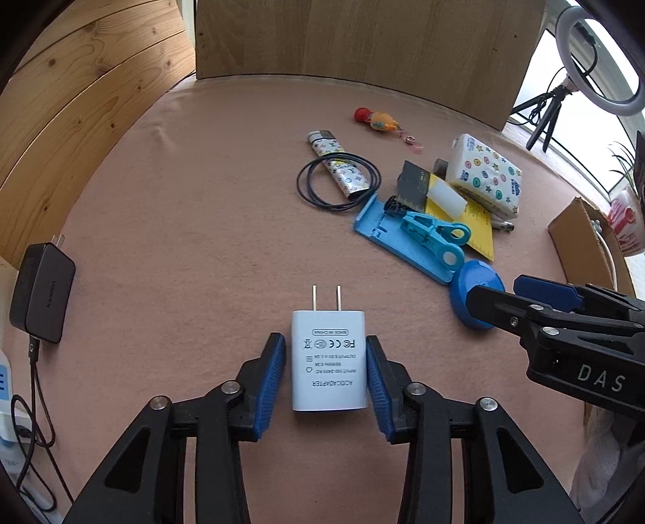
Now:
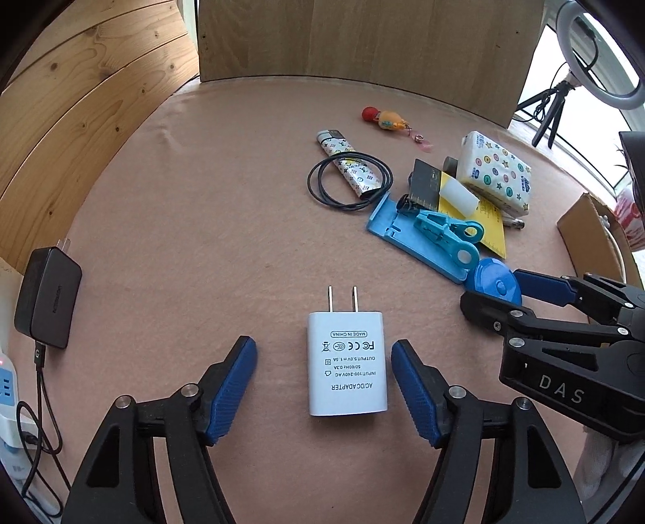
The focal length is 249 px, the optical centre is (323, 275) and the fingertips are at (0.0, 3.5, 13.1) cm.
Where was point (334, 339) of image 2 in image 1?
[316, 336]
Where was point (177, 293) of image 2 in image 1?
[167, 290]
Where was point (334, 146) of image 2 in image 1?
[324, 146]
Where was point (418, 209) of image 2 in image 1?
[405, 210]
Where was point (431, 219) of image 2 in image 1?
[418, 220]
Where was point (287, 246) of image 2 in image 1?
[274, 246]
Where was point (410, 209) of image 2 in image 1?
[397, 211]
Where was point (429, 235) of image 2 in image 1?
[415, 236]
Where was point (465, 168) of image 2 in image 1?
[455, 170]
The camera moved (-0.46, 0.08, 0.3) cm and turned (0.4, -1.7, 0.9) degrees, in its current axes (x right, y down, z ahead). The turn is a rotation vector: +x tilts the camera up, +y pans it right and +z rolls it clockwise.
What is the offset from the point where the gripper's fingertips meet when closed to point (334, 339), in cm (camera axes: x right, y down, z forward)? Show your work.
Same point in image 1: (316, 336)
Lens distortion: too large to triangulate
Depth by eye ≈ 10.5 cm
Right of the camera = (x - centre x) * depth / focal length = (334 - 323) * 10.5 / 249 = 0.5 cm
Down from the camera = (y - centre y) * depth / focal length = (339 - 275) * 10.5 / 249 = 2.7 cm
From the fingertips = (right, down, depth) - fingertips = (0.5, 2.7, 10.5) - (0.0, 3.5, 13.1) = (0.5, -0.8, -2.6) cm
If I closed now, would that point be between the fingertips? maybe
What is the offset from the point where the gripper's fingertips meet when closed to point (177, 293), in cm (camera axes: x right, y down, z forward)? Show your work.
Same point in image 1: (167, 290)
Lens distortion: too large to triangulate
Depth by eye ≈ 13.0 cm
Right of the camera ≈ -8.7 cm
Down from the camera ≈ 1.1 cm
From the fingertips = (right, down, depth) - fingertips = (-8.7, 1.1, 13.0) - (0.0, 3.5, 13.1) = (-8.7, -2.4, -0.1) cm
If I closed now, would that point be between the fingertips? no
